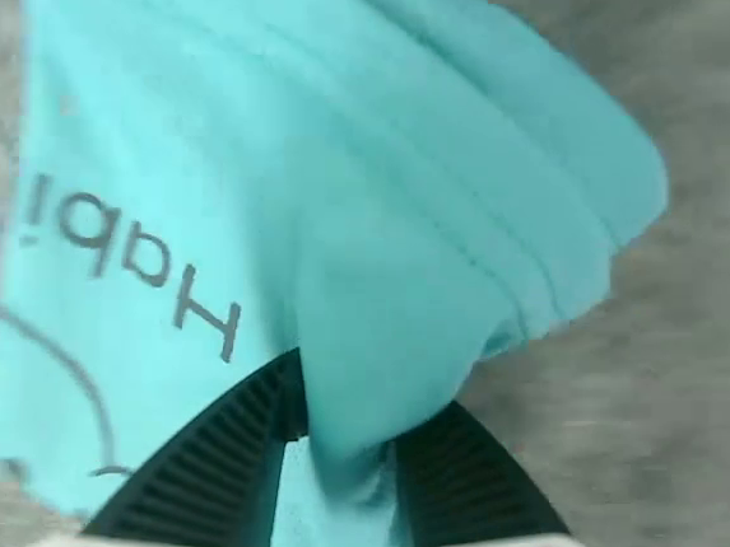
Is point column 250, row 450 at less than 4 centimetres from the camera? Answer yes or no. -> no
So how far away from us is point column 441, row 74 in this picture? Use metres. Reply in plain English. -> Point column 441, row 74 sits 0.117 metres from the camera.
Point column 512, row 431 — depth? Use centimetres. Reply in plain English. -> In this image, the depth of point column 512, row 431 is roughly 16.7 centimetres.
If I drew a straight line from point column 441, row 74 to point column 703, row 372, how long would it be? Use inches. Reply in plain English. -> The segment joining point column 441, row 74 and point column 703, row 372 has a length of 4.3 inches.
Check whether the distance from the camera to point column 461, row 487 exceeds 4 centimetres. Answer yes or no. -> yes
